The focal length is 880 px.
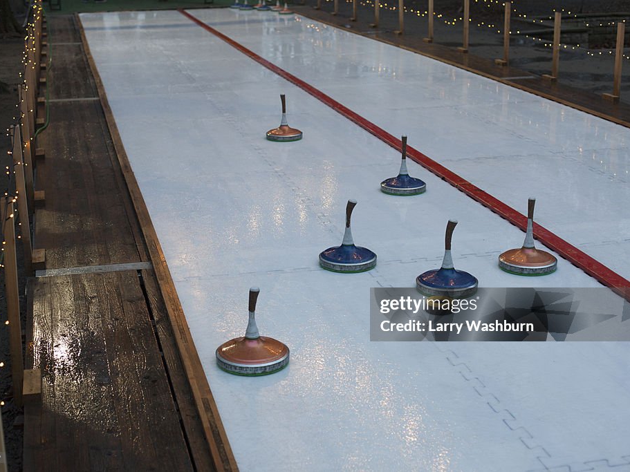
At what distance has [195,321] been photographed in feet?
16.7

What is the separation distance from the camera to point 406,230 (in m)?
6.55

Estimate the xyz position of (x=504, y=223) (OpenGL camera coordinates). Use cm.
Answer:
(144, 9, -669)

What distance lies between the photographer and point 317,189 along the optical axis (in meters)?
7.56

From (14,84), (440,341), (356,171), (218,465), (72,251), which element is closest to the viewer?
(218,465)

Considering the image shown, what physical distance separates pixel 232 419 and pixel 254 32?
51.0ft

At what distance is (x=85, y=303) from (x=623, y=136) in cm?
630

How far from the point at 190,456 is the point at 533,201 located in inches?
118

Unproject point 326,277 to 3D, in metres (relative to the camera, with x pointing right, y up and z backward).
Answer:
(0.07, -0.27, -5.70)

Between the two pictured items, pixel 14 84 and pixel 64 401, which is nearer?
pixel 64 401

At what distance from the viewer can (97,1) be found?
25261mm

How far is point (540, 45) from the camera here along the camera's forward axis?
1775cm

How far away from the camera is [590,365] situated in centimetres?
454

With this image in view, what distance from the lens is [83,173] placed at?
813 centimetres

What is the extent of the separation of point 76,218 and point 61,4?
1954cm

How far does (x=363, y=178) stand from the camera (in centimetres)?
789

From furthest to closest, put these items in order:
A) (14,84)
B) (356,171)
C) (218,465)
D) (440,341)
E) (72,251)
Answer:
1. (14,84)
2. (356,171)
3. (72,251)
4. (440,341)
5. (218,465)

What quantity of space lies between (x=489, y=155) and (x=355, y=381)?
185 inches

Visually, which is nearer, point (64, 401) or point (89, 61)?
point (64, 401)

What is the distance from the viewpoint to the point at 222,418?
13.4ft

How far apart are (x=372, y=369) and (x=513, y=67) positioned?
10.8 m

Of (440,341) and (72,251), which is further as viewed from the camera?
(72,251)

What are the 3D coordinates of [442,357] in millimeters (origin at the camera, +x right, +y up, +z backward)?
(673, -644, -4644)
